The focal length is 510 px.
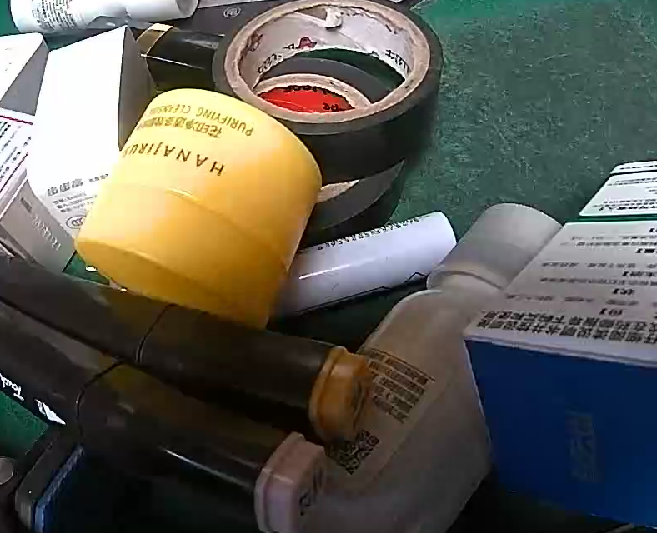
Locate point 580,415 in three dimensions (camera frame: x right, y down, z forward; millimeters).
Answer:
(38, 24, 70)

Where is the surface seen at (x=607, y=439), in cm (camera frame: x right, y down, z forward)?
(4.2, 2.8, 6.8)

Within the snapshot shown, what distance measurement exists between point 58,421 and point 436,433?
0.232ft

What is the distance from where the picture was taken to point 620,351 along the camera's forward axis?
0.202ft

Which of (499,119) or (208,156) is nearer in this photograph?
(208,156)

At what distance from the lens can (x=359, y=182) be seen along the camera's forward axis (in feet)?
0.42

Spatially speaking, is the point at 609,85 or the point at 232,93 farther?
the point at 609,85

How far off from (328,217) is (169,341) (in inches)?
2.23

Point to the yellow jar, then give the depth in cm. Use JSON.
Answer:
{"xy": [204, 217], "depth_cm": 8.8}

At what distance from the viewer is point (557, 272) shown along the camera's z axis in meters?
0.09

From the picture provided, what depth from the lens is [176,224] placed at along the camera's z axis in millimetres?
87

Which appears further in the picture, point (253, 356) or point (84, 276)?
point (84, 276)

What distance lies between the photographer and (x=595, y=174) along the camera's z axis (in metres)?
0.15

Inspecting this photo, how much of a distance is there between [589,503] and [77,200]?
0.410ft

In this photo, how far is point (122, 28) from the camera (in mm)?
124

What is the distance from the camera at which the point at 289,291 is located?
122 millimetres

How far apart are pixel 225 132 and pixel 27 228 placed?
66mm

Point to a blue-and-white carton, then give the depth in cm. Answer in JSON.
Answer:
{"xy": [621, 351], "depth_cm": 6.2}

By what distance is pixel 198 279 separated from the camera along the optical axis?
0.291 feet

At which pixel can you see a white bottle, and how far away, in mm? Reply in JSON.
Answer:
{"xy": [413, 434], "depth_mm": 85}
